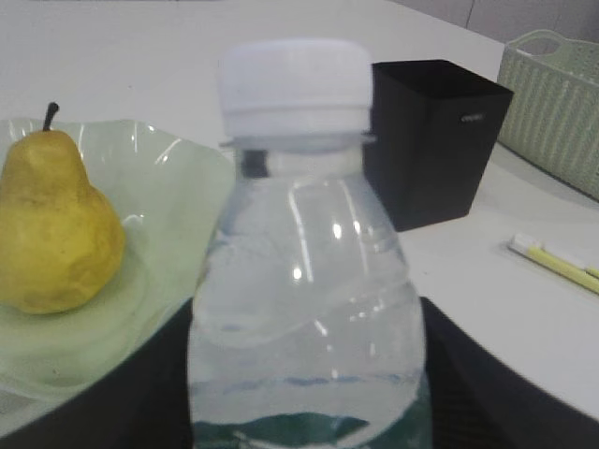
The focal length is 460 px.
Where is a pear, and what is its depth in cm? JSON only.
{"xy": [61, 229], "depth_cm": 22.0}
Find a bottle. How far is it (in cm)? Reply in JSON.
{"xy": [306, 355], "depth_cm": 8.3}
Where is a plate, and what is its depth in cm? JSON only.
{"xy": [167, 184], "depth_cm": 31.0}
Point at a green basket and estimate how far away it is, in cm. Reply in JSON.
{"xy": [552, 119], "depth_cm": 43.8}
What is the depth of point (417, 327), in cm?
10.3
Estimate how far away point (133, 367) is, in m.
0.084
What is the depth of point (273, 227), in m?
0.089
